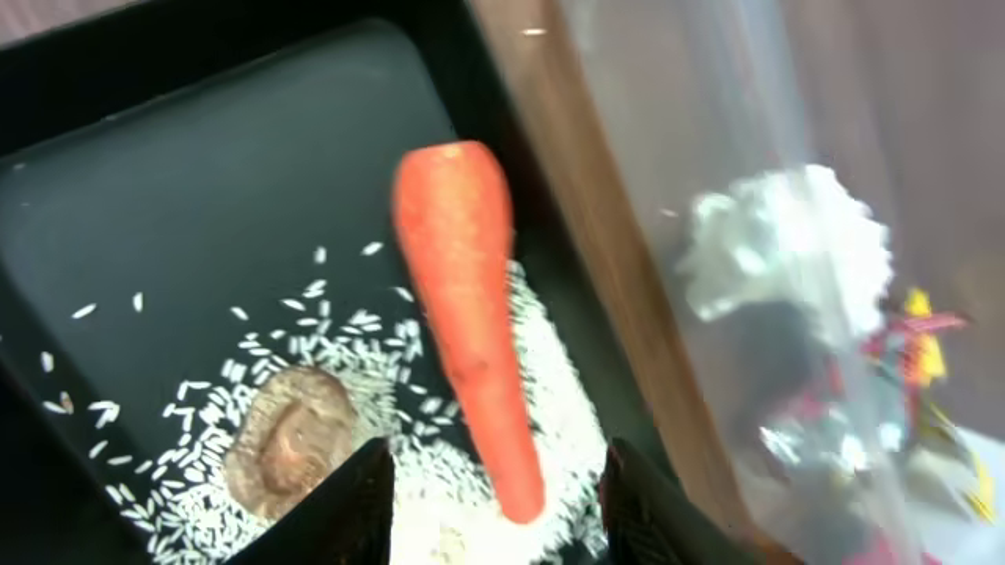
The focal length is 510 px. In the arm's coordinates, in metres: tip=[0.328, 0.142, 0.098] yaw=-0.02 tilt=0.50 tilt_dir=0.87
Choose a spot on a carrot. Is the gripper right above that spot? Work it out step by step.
Carrot: at (451, 193)
Where the gripper would land: (410, 350)
Offset right in the picture ~ 0.008 m
Offset up in the picture ~ 0.057 m
Picture right, in the arm's axes = (cos(yaw), sin(yaw)) = (cos(-0.02), sin(-0.02)) = (1.000, -0.020)
Picture up, in the arm's axes = (-sin(yaw), cos(yaw)) = (0.020, 1.000)
Move = offset right * picture right + offset up * picture up = 0.008 * (1.000, -0.020) + 0.057 * (0.020, 1.000) = (0.009, 0.057) m
New position = tip + move = (0.328, 0.142) + (0.009, 0.057) = (0.337, 0.199) m
Distance to move = sqrt(0.009**2 + 0.057**2) = 0.058 m
Lined up (within 0.02 m)? 0.058 >= 0.02, so no
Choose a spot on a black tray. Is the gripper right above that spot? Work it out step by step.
Black tray: at (154, 87)
Where the gripper would land: (410, 350)
Offset right in the picture ~ -0.081 m
Offset up in the picture ~ 0.089 m
Picture right, in the arm's axes = (cos(yaw), sin(yaw)) = (cos(-0.02), sin(-0.02)) = (1.000, -0.020)
Picture up, in the arm's axes = (-sin(yaw), cos(yaw)) = (0.020, 1.000)
Move = offset right * picture right + offset up * picture up = -0.081 * (1.000, -0.020) + 0.089 * (0.020, 1.000) = (-0.079, 0.091) m
New position = tip + move = (0.328, 0.142) + (-0.079, 0.091) = (0.249, 0.233) m
Distance to move = sqrt((-0.079)**2 + 0.091**2) = 0.121 m
Lined up (within 0.02 m)? 0.121 >= 0.02, so no
